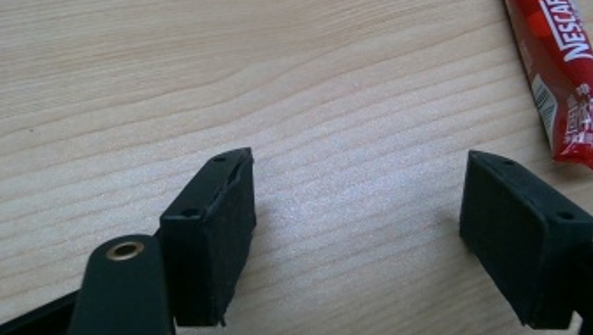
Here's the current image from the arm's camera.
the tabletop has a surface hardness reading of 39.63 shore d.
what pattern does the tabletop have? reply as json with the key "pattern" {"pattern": "wood grain"}
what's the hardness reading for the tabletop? 39.63 shore d
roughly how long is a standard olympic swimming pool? it's 50 metres long.
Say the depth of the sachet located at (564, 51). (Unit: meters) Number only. 0.111
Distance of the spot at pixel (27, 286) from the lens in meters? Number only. 0.104
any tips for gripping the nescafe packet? squeeze gently so it doesn't burst
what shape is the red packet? it's a long, thin stick shape.
